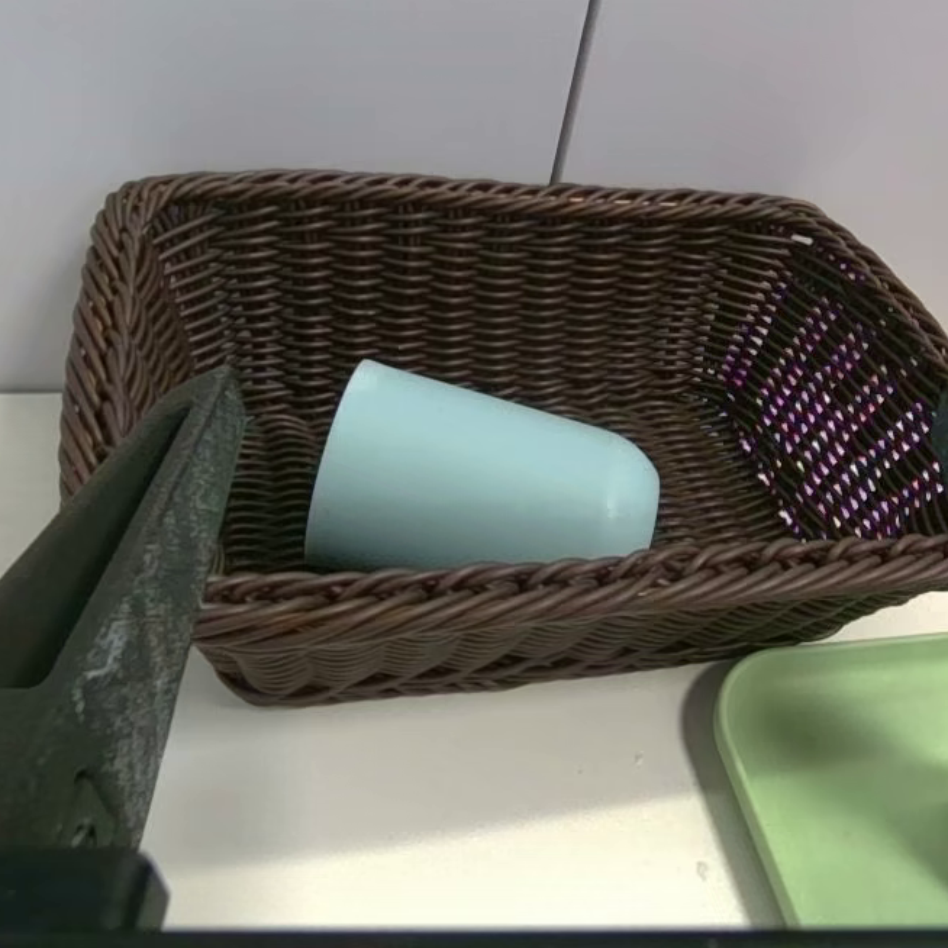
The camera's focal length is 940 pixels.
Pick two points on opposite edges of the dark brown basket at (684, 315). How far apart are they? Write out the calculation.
Physical span ~ 18.8 cm
Opposite edges: (508, 184), (527, 682)
Span in pixels = sqrt((527 - 508)**2 + (682 - 184)**2) = 498 px
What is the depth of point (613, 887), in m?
0.28
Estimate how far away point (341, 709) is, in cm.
30.7
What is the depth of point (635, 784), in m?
0.30
